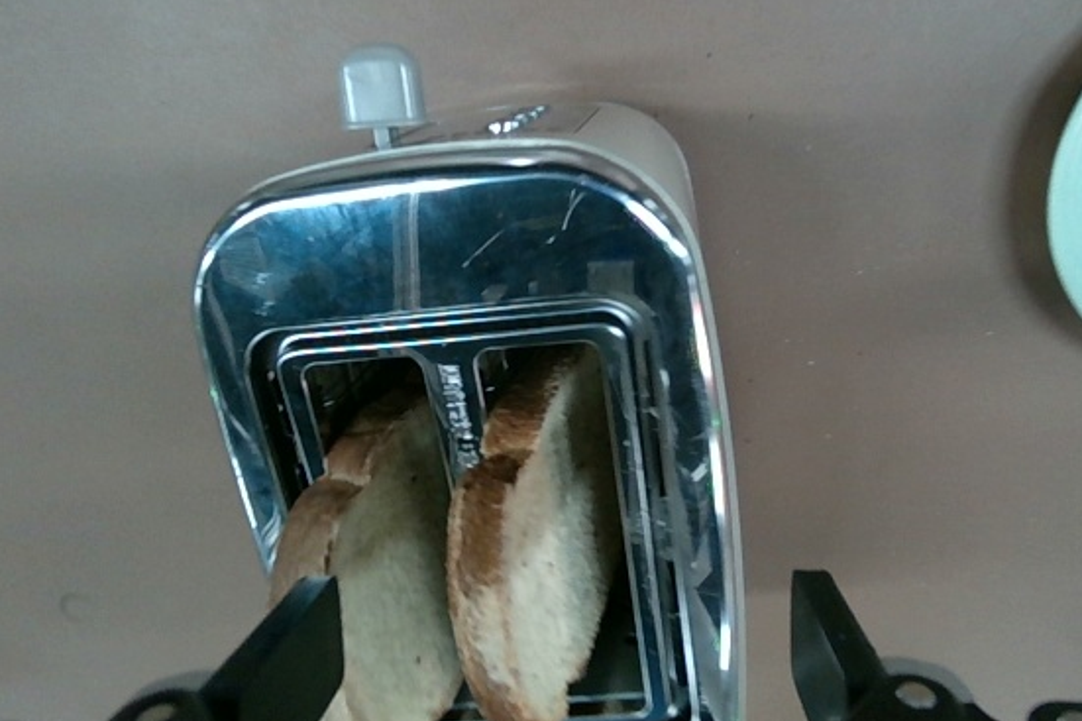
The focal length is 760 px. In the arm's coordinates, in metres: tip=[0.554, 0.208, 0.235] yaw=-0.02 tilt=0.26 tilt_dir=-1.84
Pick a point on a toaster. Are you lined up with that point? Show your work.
Toaster: pixel (491, 234)
Where the gripper would land: (601, 417)
Offset right in the picture ≈ -0.026 m
Offset up in the picture ≈ 0.064 m
Picture right, in the arm's axes = (cos(yaw), sin(yaw)) = (cos(-0.02), sin(-0.02)) = (1.000, -0.020)
Picture up, in the arm's axes = (-sin(yaw), cos(yaw)) = (0.020, 1.000)
Move = offset right · picture right + offset up · picture up = -0.026 · (1.000, -0.020) + 0.064 · (0.020, 1.000) = (-0.025, 0.065) m
Goal = tip + move = (0.554, 0.208) + (-0.025, 0.065) = (0.529, 0.273) m
Distance to move = √((-0.025)² + 0.065²) = 0.070 m
Lined up (within 0.02 m)? 0.070 ≥ 0.02, so no
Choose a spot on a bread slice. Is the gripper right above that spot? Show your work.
Bread slice: pixel (537, 549)
Where the gripper would land: (601, 417)
Offset right in the picture ≈ -0.016 m
Offset up in the picture ≈ -0.021 m
Picture right, in the arm's axes = (cos(yaw), sin(yaw)) = (cos(-0.02), sin(-0.02)) = (1.000, -0.020)
Picture up, in the arm's axes = (-sin(yaw), cos(yaw)) = (0.020, 1.000)
Move = offset right · picture right + offset up · picture up = -0.016 · (1.000, -0.020) + (-0.021) · (0.020, 1.000) = (-0.016, -0.021) m
Goal = tip + move = (0.554, 0.208) + (-0.016, -0.021) = (0.538, 0.187) m
Distance to move = √((-0.016)² + (-0.021)²) = 0.026 m
Lined up (within 0.02 m)? 0.026 ≥ 0.02, so no
